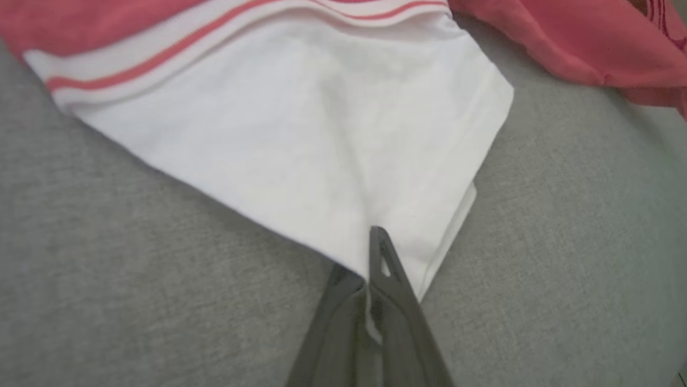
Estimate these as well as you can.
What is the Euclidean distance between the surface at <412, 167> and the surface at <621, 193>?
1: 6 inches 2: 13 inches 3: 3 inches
1: 6 inches
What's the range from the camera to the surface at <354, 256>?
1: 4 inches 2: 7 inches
1: 4 inches
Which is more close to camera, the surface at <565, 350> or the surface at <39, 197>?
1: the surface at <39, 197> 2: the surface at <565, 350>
1: the surface at <39, 197>
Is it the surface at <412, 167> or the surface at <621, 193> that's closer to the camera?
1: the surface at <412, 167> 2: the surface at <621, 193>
1: the surface at <412, 167>
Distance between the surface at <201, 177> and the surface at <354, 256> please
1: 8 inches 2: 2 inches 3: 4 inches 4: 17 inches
2: 2 inches
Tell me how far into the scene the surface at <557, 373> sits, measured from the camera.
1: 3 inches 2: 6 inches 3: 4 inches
3: 4 inches
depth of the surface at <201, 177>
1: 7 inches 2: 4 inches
2: 4 inches
